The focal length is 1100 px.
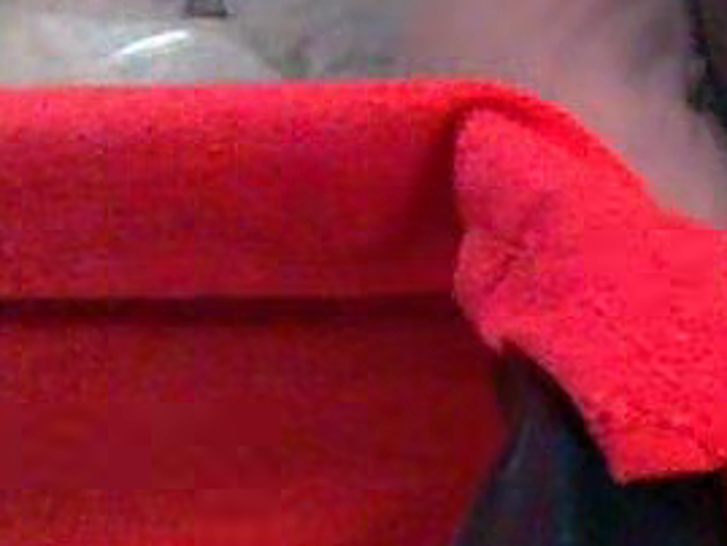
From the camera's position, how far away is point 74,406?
5.04 inches

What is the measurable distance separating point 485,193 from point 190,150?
30 millimetres

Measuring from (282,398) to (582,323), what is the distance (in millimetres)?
58

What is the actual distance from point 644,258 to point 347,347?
0.049m

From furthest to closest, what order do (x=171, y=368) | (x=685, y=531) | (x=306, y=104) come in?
(x=171, y=368), (x=306, y=104), (x=685, y=531)

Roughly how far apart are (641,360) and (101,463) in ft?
0.270

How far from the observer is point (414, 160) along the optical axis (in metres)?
0.094

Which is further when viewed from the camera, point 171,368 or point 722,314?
point 171,368

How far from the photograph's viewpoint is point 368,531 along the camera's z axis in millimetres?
117

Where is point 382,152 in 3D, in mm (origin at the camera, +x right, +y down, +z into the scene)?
(2, -10, 95)

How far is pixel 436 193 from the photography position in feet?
0.311

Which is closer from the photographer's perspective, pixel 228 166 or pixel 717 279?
pixel 717 279

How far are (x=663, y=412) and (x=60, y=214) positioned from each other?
2.71 inches

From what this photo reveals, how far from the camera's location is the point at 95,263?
0.367 feet

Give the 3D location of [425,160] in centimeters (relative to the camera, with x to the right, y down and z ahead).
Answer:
(0.5, -1.0, 9.4)

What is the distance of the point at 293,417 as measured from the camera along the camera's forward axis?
0.118 m

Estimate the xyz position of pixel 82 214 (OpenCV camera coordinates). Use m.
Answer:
(-0.026, -0.006, 0.109)

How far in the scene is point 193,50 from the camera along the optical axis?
867 millimetres

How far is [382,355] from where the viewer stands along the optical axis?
0.111m

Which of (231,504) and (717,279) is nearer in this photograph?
(717,279)

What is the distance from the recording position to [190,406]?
0.123 meters

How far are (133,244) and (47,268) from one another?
1.2 centimetres

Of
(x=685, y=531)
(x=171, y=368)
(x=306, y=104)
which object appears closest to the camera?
(x=685, y=531)
